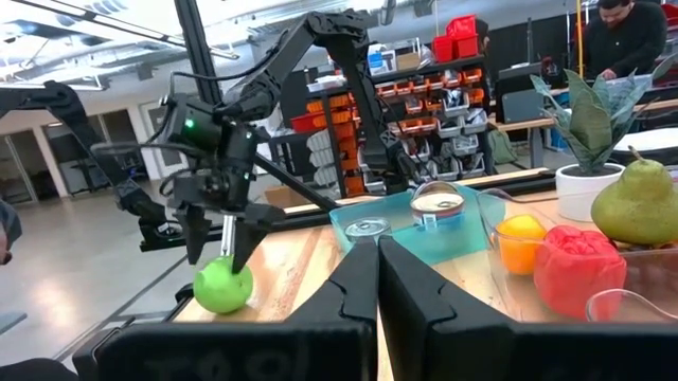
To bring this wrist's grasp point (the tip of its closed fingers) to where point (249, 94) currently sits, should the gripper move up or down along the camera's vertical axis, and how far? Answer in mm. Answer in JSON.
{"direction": "up", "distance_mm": 158}

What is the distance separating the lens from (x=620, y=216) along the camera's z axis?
0.354 meters

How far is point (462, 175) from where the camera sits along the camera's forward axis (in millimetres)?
2246

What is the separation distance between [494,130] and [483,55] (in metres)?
0.471

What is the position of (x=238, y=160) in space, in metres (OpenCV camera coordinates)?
(-0.143, -0.045, 0.483)

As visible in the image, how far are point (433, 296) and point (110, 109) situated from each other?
5900 millimetres

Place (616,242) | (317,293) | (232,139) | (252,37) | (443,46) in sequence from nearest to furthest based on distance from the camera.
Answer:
(317,293), (616,242), (232,139), (443,46), (252,37)

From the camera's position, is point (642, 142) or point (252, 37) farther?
point (252, 37)

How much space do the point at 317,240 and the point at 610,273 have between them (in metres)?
0.482

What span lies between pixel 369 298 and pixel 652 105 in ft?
8.013

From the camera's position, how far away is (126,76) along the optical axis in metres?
4.722

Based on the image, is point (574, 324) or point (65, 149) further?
point (65, 149)

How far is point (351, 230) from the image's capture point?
615 mm

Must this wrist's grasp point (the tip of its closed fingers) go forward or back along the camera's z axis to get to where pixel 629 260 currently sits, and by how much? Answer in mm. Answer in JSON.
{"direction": "forward", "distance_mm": 224}

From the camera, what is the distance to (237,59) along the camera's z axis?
15.747ft

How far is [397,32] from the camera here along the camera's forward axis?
442.4 cm

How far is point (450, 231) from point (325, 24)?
40.7 cm

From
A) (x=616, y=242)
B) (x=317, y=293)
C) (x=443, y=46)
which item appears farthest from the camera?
(x=443, y=46)

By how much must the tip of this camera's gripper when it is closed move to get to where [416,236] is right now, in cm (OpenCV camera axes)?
(10.0, 4.6, 39.4)

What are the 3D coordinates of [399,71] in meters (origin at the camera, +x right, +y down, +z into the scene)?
(0.367, -0.758, 2.153)

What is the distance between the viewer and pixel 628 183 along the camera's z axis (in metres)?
0.346

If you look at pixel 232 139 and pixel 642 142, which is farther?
pixel 642 142

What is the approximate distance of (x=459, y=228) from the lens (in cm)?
51.4

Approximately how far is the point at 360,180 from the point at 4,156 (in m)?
5.032

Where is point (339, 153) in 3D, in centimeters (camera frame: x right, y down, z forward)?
(-1.3, -30.3, 271.6)

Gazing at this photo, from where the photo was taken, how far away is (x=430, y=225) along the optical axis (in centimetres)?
50.8

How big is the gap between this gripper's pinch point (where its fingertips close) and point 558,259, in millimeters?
294
